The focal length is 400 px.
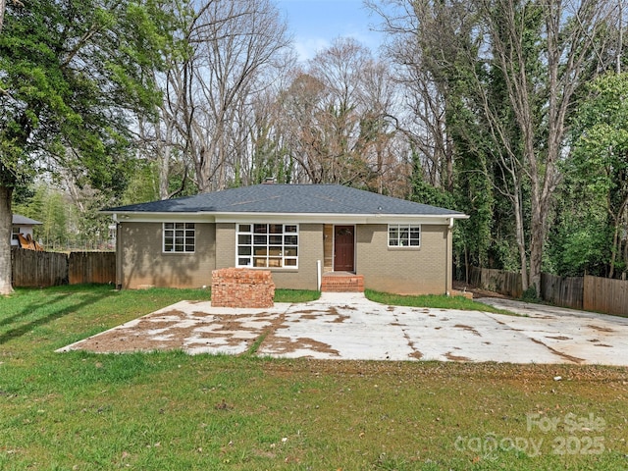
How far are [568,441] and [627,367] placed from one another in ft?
9.94

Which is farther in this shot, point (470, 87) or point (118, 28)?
point (470, 87)

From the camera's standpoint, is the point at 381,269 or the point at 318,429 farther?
the point at 381,269

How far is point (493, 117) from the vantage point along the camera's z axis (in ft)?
56.1

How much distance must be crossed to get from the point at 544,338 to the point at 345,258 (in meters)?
8.15

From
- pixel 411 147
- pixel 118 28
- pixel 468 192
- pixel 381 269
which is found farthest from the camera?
pixel 411 147

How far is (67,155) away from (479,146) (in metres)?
16.3

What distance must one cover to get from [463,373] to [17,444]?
477 cm

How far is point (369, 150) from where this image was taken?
26.9m

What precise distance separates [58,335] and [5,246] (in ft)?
24.4

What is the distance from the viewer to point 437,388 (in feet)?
15.3

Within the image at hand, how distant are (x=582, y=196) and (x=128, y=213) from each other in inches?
727

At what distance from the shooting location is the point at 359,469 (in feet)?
9.75

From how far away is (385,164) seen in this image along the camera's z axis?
90.6 ft

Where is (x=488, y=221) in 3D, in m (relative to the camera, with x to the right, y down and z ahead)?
(8.66, -0.71, 19.91)

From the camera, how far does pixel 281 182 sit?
31.6 metres

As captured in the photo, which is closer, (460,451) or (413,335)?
(460,451)

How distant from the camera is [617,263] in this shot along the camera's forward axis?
41.2 ft

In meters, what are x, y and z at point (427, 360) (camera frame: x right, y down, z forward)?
(1.64, 1.81, 5.77)

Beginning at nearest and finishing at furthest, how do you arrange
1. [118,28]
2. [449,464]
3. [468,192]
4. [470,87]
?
1. [449,464]
2. [118,28]
3. [470,87]
4. [468,192]

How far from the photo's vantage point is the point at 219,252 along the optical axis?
45.4ft

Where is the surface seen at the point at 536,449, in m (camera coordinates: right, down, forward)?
(1.83, 1.76, 3.29)

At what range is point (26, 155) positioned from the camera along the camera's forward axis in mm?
11016
